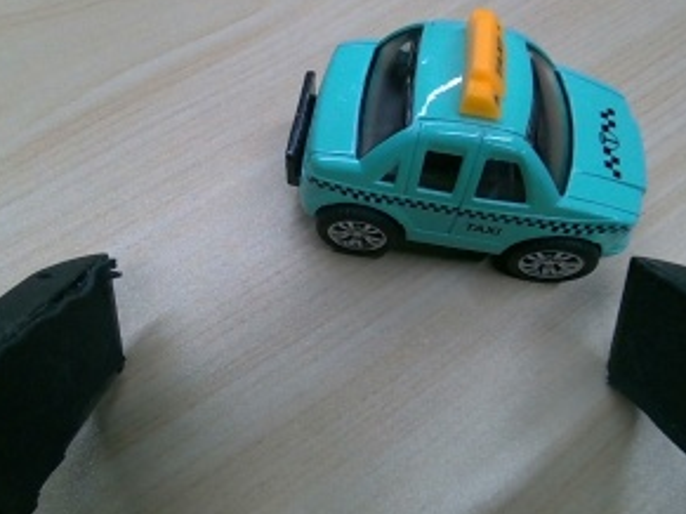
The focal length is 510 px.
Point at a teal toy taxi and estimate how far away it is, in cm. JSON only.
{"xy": [472, 145], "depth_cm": 8.5}
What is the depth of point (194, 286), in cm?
10.5
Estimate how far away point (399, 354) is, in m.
0.099
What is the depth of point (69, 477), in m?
0.089
